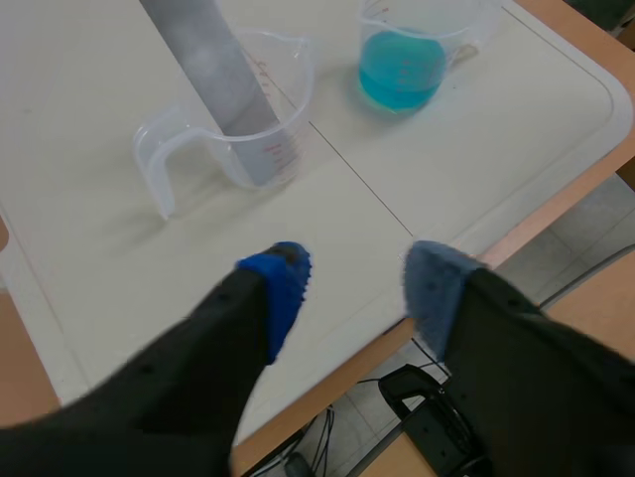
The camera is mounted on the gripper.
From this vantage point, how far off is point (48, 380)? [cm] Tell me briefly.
Along the camera's viewing axis, point (48, 380) is 28.7 centimeters out.

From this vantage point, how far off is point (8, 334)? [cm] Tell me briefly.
Along the camera's viewing axis, point (8, 334) is 30.3 centimeters out.

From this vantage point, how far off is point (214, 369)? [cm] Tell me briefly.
Along the camera's viewing axis, point (214, 369) is 8.7 centimeters out.

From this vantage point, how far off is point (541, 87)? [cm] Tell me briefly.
Along the camera's viewing axis, point (541, 87) is 36.6 centimeters out.

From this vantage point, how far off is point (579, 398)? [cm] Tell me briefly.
Along the camera's viewing axis, point (579, 398) is 7.4 centimeters out.

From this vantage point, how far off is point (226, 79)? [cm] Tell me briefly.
Along the camera's viewing axis, point (226, 79) is 27.7 centimeters out.

